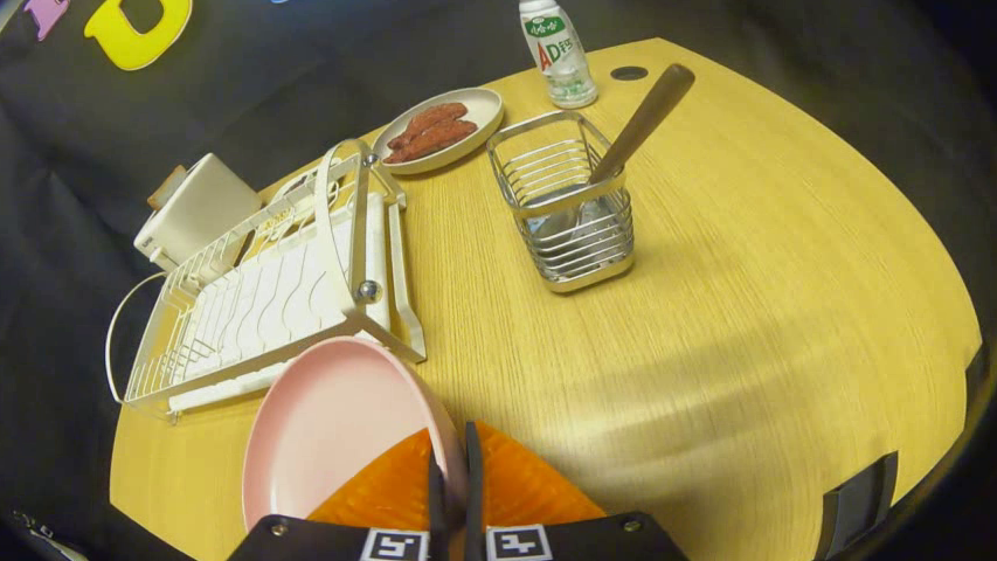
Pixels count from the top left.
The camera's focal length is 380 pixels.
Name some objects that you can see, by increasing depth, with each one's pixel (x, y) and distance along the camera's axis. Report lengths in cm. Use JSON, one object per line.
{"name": "metal wire basket", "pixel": [577, 235], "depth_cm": 23.3}
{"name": "brown sausage", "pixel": [443, 134], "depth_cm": 47.3}
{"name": "white plate", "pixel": [485, 108], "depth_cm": 49.8}
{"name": "white toaster", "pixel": [199, 205], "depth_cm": 50.0}
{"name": "white dish rack", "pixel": [233, 244], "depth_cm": 54.7}

